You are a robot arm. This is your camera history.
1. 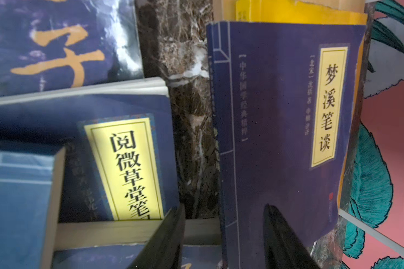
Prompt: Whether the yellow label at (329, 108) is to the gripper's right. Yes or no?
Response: yes

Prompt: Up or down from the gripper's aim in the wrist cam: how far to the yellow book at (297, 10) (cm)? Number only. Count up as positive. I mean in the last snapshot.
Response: +8.9

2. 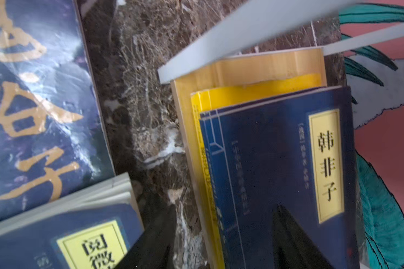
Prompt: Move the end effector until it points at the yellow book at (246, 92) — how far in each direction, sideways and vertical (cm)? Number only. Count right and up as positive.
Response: [+2.1, +3.4]

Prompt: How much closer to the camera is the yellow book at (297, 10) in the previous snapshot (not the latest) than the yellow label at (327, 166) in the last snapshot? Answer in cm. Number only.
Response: 3.0

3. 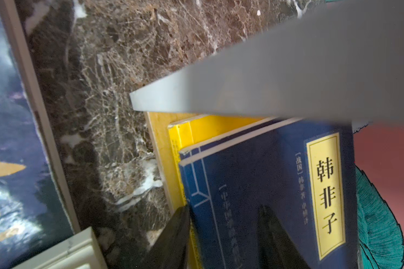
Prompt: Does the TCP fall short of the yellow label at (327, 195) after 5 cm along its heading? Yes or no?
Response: no

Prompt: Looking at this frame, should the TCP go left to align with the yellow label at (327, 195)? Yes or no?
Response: no

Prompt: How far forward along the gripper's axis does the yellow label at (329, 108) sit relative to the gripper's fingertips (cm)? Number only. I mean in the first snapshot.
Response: 7.8

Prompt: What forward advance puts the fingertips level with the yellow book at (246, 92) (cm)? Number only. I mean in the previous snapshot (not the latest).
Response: 7.6

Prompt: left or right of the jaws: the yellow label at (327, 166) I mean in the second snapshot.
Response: right

